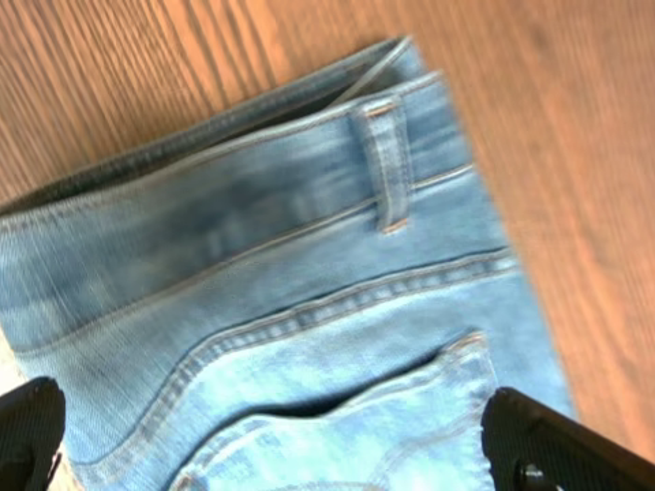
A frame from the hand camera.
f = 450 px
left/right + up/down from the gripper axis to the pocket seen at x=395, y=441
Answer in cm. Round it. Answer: Right 6 centimetres; down 11 centimetres
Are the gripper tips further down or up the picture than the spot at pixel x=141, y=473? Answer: Up
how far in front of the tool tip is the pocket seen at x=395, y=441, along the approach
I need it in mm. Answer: ~84 millimetres
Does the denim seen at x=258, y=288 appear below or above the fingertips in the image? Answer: Above
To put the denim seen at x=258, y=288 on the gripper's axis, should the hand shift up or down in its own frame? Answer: Down
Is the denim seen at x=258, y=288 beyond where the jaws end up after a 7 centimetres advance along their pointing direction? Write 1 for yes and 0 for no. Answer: 1
